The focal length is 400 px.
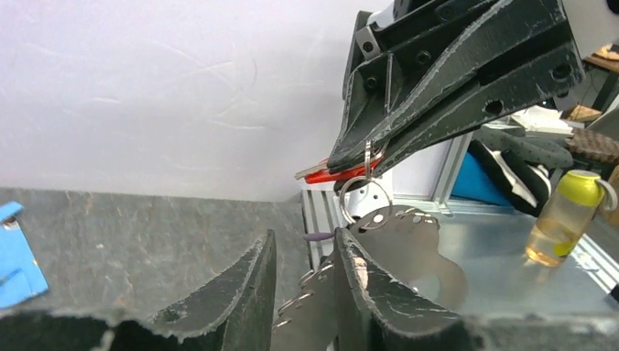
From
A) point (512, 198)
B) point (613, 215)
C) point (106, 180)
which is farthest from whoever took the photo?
point (613, 215)

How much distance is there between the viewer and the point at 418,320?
69mm

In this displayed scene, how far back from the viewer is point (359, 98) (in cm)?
21.3

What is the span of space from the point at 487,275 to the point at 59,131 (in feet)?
2.578

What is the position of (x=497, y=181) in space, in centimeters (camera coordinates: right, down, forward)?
(39.0, 1.4, 81.8)

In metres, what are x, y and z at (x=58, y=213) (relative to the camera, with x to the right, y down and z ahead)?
(-0.423, 0.063, 0.658)

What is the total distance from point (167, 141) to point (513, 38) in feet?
2.160

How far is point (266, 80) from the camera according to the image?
69.5cm

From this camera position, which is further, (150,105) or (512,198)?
(512,198)

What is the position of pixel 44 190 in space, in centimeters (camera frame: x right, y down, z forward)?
(-47.8, 2.7, 70.6)

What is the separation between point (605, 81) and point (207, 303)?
167.32 inches

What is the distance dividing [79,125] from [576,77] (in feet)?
2.434

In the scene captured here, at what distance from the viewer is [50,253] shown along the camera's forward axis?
57.6 centimetres

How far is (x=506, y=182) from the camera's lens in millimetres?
809

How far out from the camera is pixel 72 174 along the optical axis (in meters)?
0.739

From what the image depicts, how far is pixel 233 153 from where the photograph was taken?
755 mm

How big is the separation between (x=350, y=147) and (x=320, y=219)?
576 mm

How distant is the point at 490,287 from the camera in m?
0.638

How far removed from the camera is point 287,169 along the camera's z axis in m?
0.784

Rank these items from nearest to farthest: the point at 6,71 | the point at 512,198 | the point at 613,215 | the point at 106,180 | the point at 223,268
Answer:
the point at 223,268 → the point at 6,71 → the point at 106,180 → the point at 512,198 → the point at 613,215

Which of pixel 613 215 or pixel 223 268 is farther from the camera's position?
pixel 613 215

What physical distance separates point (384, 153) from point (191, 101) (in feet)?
1.936

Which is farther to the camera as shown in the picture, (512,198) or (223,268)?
(512,198)
